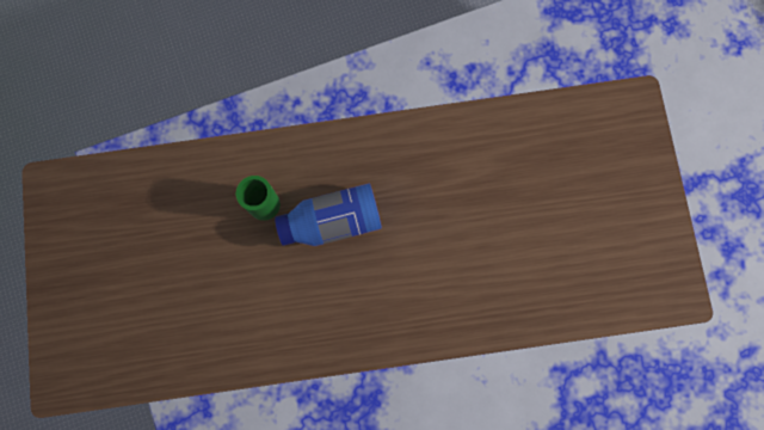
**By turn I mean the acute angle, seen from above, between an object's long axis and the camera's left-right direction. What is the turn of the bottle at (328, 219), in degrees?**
15

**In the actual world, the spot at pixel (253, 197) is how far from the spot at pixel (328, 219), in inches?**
3.8

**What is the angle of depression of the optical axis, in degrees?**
78

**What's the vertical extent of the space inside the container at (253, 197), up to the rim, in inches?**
1.8

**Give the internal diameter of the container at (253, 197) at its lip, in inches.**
1.1

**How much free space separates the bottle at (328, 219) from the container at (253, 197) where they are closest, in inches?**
0.3

